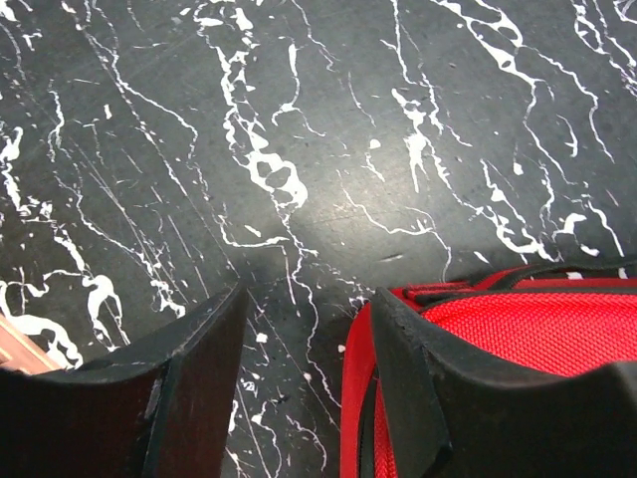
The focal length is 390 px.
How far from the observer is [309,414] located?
237 mm

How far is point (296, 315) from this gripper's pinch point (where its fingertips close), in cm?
9.2

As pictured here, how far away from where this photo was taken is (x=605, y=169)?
24.2 centimetres

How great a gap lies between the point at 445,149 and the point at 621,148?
113 mm

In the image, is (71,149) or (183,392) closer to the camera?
(183,392)

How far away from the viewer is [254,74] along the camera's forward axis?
0.779ft

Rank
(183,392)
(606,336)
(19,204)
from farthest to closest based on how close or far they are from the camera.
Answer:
1. (19,204)
2. (606,336)
3. (183,392)

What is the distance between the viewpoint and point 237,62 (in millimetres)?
237

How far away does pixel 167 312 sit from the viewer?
0.235 metres

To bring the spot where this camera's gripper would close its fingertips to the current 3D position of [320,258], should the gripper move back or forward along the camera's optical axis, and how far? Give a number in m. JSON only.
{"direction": "forward", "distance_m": 0.088}

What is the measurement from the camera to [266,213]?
0.237 m

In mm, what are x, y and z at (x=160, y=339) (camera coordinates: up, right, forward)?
(-22, -34, 89)

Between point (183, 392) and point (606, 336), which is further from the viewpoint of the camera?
point (606, 336)

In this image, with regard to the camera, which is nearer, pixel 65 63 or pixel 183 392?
pixel 183 392

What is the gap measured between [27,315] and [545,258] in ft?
1.048

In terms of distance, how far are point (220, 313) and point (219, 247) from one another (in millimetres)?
132

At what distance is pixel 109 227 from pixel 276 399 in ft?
0.475

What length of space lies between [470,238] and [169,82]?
20.7 cm

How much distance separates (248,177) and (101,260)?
102mm

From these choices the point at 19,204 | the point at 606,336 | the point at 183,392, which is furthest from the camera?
the point at 19,204

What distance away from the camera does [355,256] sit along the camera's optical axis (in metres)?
0.238

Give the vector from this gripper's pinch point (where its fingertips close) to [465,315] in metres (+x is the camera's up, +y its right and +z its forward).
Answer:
(-0.010, 0.062, 0.002)

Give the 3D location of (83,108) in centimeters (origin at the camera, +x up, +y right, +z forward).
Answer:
(8.1, -13.9, 23.5)

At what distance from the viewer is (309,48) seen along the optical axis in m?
0.238

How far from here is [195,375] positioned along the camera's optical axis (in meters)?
0.086

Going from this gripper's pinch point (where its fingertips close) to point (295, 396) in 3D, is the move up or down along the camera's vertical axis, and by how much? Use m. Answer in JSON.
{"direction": "down", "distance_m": 0.075}

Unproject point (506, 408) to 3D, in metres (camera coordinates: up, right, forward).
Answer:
(-0.021, 0.024, 0.048)
